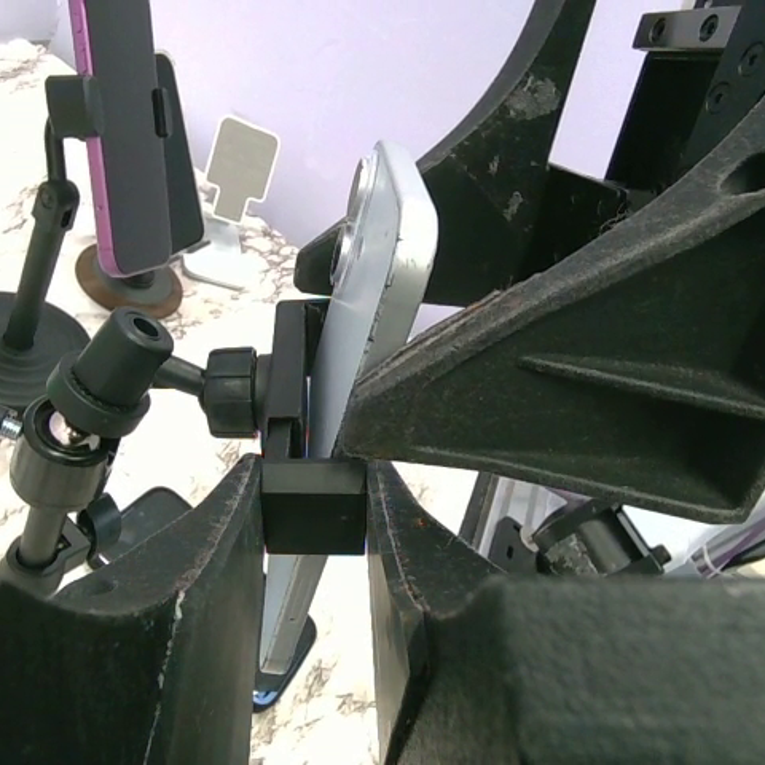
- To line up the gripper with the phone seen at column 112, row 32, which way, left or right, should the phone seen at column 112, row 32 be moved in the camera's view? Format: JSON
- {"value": "right"}
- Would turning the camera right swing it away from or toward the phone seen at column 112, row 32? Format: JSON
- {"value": "away from"}
